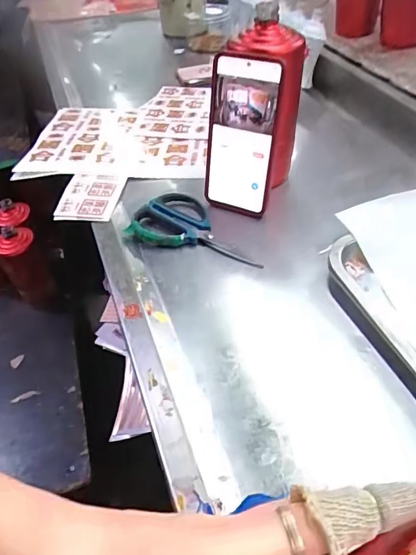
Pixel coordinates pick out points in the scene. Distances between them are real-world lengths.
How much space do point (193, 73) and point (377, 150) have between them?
424 mm

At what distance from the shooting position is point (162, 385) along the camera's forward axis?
1.208 feet

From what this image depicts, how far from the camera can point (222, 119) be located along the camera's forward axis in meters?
0.51

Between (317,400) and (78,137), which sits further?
(78,137)

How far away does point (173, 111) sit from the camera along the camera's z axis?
783 mm

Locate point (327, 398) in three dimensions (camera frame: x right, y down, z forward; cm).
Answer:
(9.9, 10.0, 36.8)

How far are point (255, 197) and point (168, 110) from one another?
357 millimetres

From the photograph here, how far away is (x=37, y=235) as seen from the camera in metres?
1.08

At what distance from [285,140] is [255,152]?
2.10 inches

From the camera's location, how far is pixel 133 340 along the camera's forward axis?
1.350ft

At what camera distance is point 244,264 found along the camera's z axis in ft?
1.55

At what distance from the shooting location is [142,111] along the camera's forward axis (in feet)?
2.52

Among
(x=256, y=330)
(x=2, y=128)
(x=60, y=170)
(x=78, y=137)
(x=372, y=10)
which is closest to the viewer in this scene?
(x=256, y=330)

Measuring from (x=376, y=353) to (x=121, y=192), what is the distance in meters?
0.37

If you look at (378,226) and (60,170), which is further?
(60,170)

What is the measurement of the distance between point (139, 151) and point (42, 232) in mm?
500

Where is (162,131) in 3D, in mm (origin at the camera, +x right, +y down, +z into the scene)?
(-74, -238, 725)

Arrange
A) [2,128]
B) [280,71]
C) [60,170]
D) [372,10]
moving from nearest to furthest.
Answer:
[280,71] → [60,170] → [372,10] → [2,128]

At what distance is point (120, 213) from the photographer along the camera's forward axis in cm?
55.3

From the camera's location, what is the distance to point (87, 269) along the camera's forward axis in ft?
3.80

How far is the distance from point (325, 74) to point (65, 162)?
1.674 feet

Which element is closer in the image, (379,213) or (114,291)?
(114,291)

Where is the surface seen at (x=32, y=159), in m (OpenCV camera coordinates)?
(-0.255, -0.171, 0.647)
